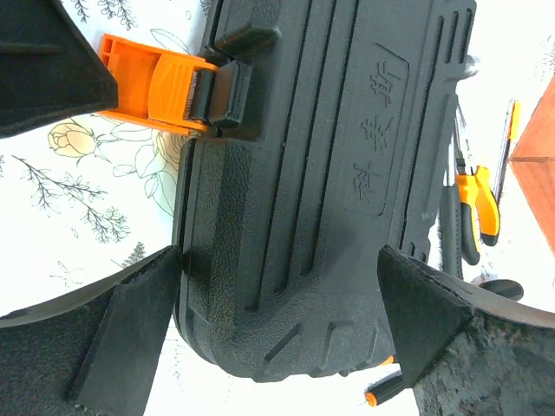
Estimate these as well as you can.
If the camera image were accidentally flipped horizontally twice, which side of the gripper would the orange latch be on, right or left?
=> left
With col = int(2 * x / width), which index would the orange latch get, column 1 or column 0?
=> column 0
